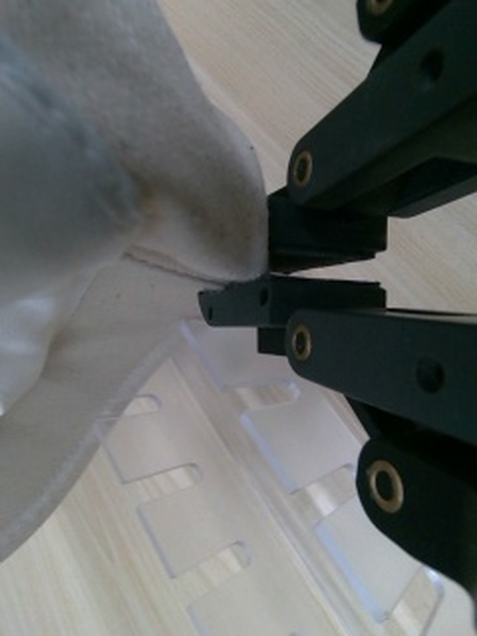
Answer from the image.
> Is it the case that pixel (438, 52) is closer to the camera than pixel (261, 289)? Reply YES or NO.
YES
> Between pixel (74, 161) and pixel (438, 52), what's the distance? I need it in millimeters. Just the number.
50
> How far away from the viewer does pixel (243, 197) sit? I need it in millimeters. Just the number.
83
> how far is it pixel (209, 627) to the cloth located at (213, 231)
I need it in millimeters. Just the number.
142
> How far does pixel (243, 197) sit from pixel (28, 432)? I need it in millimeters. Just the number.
112
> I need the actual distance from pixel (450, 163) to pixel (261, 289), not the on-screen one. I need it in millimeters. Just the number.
40
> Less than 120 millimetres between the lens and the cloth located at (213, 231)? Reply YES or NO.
YES
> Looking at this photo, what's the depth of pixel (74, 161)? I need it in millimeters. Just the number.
63
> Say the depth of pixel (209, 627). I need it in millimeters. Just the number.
151
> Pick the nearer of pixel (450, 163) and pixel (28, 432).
pixel (450, 163)
